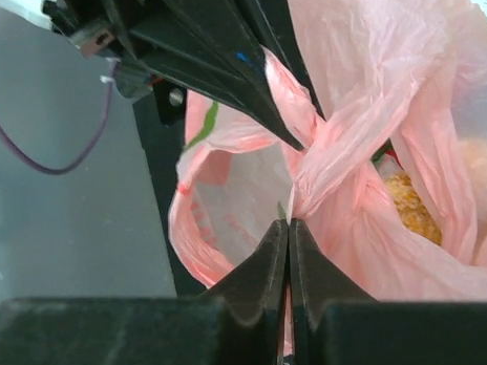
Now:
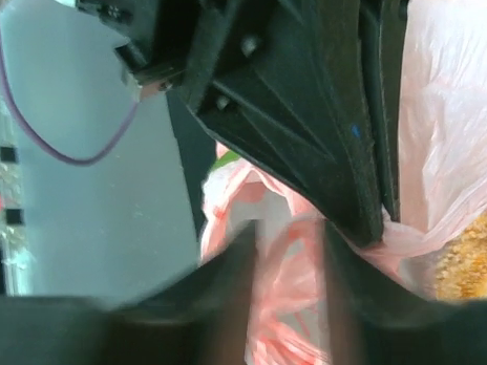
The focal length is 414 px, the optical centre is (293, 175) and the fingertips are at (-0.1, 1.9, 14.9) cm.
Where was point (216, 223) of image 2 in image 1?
[182, 199]
